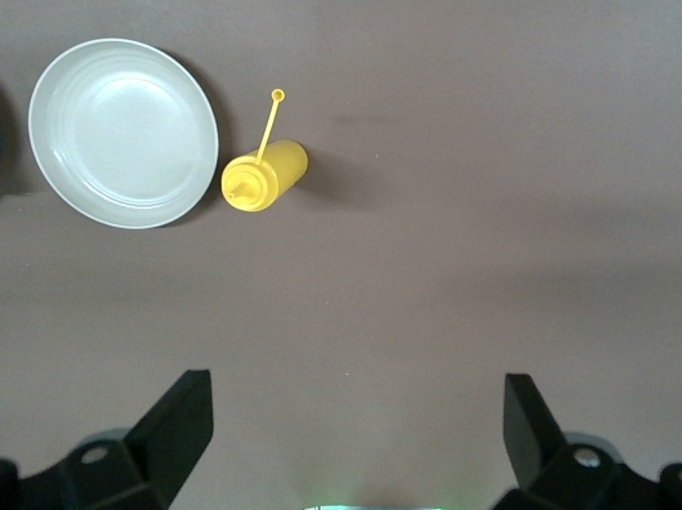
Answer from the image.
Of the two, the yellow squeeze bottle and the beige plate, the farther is the beige plate.
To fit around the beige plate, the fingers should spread 19.8 centimetres.
